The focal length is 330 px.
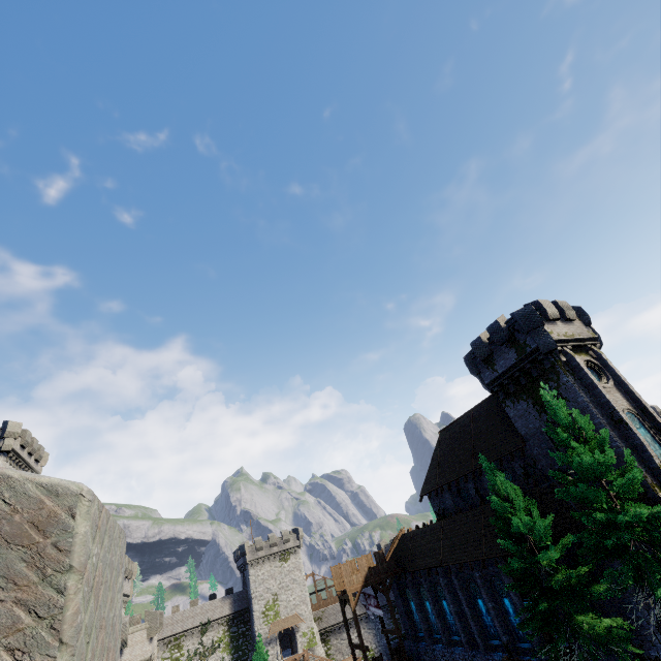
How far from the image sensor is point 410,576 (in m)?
34.4

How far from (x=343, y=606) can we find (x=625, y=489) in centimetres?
2986

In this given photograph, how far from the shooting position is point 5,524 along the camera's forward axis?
56.4 inches

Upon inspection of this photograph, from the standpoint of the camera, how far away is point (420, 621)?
106 feet

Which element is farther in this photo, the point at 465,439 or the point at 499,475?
the point at 465,439

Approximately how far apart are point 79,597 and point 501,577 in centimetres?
3200

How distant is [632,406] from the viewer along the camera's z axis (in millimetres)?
22859

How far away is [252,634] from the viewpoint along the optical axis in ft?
179

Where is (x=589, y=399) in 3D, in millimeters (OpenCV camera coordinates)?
(17307, 4595, 22109)

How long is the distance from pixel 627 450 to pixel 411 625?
31201mm

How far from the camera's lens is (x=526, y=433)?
25.7m

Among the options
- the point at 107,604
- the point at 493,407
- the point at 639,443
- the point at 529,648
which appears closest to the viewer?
the point at 107,604

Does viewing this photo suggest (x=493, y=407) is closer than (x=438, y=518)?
Yes

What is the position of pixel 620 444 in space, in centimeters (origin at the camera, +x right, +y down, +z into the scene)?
(1783, 702, 2034)

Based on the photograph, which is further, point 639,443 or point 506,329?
point 506,329

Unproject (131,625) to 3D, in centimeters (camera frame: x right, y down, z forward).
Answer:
(-2284, 3388, 3797)

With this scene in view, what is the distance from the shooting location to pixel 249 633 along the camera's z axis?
55.2 metres

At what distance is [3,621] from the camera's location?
127 centimetres

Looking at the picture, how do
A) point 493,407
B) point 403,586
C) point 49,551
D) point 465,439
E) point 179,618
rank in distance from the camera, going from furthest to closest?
1. point 179,618
2. point 403,586
3. point 465,439
4. point 493,407
5. point 49,551

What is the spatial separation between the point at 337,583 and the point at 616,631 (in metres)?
25.9

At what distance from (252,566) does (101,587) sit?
7054 centimetres

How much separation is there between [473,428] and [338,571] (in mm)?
21211

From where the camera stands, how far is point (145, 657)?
30.5 m
